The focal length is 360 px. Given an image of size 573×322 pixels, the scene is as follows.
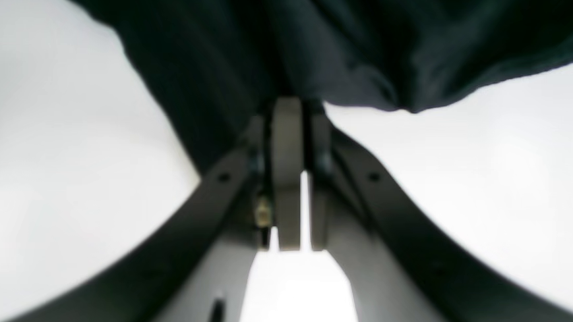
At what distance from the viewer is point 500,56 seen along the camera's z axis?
15.9 cm

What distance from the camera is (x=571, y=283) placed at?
155 mm

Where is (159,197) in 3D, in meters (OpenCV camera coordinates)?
(-0.071, 0.020, 0.206)

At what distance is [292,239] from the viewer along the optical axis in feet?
0.338

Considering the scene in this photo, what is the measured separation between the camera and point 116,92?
21.5cm

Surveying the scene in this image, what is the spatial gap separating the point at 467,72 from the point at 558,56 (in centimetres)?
3.8

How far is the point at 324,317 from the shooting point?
0.601 ft

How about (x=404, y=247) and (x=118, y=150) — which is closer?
(x=404, y=247)

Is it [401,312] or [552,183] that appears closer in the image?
[401,312]

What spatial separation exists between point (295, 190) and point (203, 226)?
32 mm

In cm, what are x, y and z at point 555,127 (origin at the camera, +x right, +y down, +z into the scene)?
(12.0, -1.5, 15.6)

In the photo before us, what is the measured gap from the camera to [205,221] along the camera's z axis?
0.071m

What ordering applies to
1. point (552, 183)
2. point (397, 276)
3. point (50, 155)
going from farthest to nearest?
point (50, 155) > point (552, 183) > point (397, 276)

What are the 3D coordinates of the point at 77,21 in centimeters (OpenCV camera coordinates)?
(-12.9, -8.7, 22.3)

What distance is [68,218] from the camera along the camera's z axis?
221mm

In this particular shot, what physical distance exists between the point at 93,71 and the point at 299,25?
13.7 centimetres

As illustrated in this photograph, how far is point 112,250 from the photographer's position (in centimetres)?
21.3

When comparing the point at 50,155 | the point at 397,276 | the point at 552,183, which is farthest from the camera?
the point at 50,155

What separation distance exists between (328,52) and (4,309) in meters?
0.248

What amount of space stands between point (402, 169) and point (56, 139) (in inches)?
8.02

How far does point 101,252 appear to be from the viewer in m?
0.215

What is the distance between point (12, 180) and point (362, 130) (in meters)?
0.218
